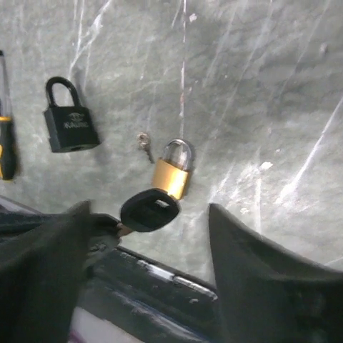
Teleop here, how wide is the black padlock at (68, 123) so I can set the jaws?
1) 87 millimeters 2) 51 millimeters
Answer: 2
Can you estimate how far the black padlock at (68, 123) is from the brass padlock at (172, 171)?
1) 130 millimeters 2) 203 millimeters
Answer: 1
